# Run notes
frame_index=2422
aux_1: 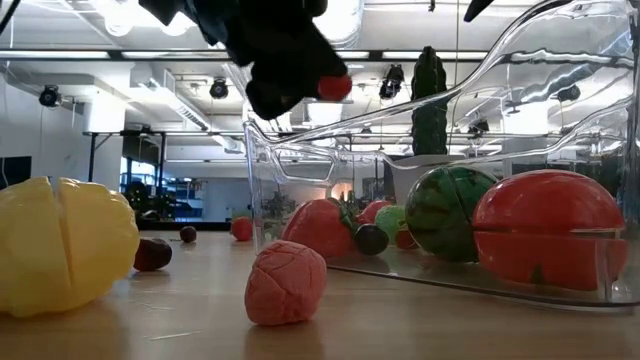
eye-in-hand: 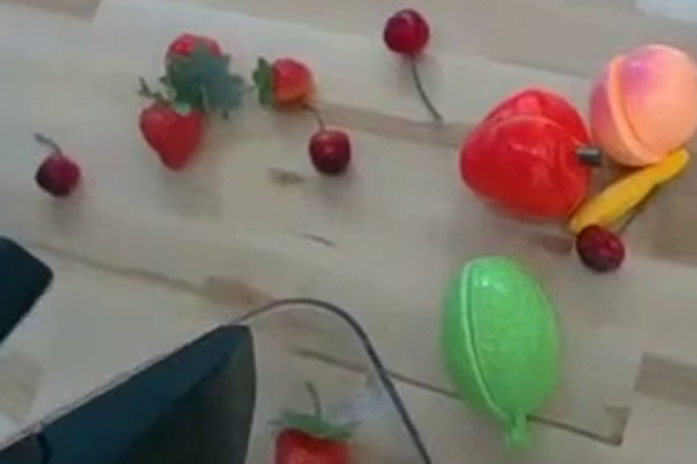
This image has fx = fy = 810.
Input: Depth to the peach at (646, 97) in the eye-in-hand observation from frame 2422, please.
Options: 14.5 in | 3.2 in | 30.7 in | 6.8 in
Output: 14.5 in
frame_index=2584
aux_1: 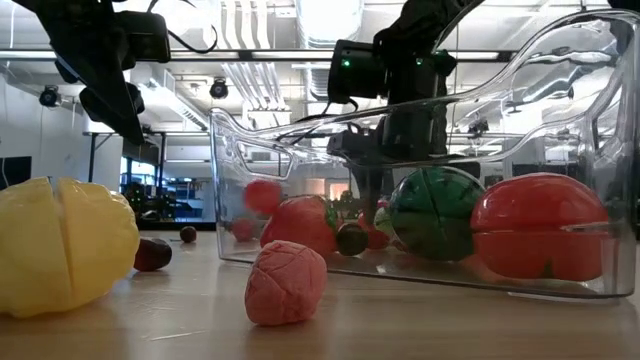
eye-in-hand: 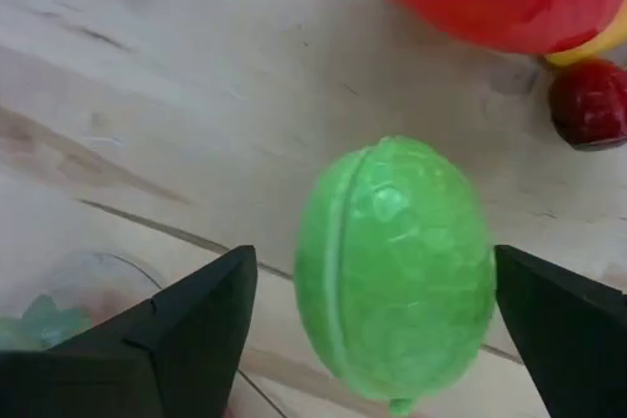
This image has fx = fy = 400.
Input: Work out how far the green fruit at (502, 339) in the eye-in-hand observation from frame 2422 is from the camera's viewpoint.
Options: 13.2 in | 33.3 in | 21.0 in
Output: 13.2 in
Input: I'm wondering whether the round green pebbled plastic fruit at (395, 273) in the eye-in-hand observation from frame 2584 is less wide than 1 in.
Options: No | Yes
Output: No
